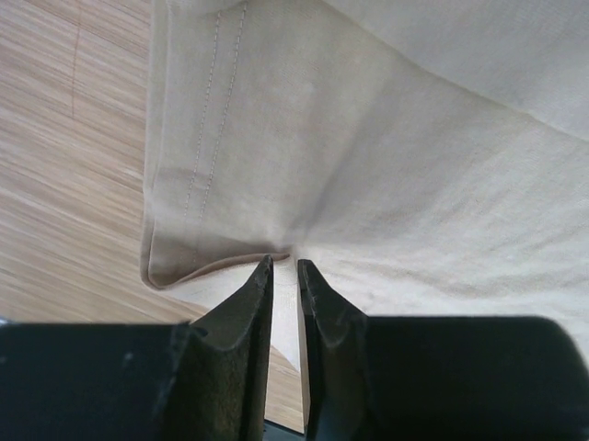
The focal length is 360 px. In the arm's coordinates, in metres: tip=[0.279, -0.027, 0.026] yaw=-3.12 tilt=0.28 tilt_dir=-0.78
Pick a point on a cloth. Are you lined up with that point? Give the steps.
Cloth: at (398, 142)
Where the gripper would land: (295, 239)
Error right in the image ≈ 0.035 m
Error up in the image ≈ 0.052 m
Image right, in the arm's axes = (cos(yaw), sin(yaw)) = (cos(-3.12), sin(-3.12)) = (-1.000, -0.022)
Image up, in the arm's axes = (-sin(yaw), cos(yaw)) = (0.022, -1.000)
Move = error right × image right + error up × image up = 0.035 × (-1.000, -0.022) + 0.052 × (0.022, -1.000) = (-0.034, -0.053) m
Target = tip + move = (0.279, -0.027) + (-0.034, -0.053) = (0.245, -0.080) m
Distance to move = √((-0.034)² + (-0.053)²) = 0.063 m
Lined up (within 0.02 m)? 0.063 ≥ 0.02, so no
